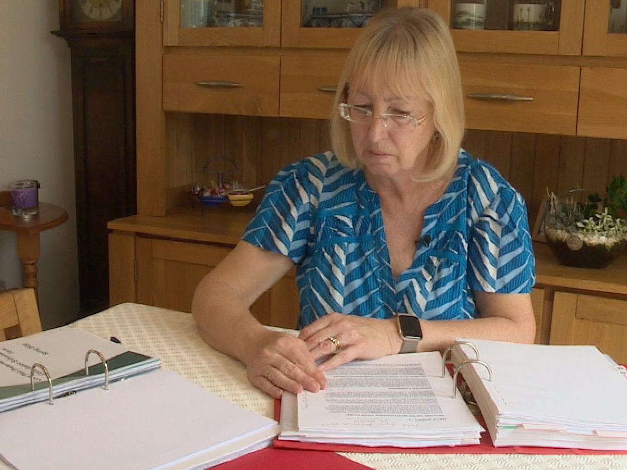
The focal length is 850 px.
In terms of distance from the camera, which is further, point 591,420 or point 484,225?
point 484,225

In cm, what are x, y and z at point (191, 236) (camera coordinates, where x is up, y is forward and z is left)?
(-1, 257, 37)

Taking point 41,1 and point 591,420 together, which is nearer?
point 591,420

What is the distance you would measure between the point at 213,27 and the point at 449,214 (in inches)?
50.2

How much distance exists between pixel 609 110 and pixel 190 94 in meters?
1.22

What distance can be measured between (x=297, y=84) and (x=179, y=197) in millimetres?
627

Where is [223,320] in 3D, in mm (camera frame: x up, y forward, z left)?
(-141, 1409, 149)

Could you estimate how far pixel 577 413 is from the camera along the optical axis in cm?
108

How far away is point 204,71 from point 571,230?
117 centimetres

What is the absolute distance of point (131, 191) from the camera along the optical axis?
2896 millimetres

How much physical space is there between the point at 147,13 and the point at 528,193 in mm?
1306

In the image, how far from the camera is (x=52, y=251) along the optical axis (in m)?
3.08

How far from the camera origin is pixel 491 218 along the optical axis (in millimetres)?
1610

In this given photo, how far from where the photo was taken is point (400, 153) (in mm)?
1553

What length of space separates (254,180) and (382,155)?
4.94 ft

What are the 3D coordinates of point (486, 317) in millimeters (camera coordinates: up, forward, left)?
(-153, 1590, -320)

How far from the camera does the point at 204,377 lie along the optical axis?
125 cm

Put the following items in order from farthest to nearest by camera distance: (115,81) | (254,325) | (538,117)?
(115,81) > (538,117) > (254,325)

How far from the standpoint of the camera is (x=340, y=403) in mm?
1131

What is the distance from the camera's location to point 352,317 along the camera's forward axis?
1358 mm

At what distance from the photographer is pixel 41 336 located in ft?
4.28

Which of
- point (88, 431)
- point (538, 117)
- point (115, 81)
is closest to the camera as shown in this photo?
point (88, 431)

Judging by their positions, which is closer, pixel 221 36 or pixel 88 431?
pixel 88 431
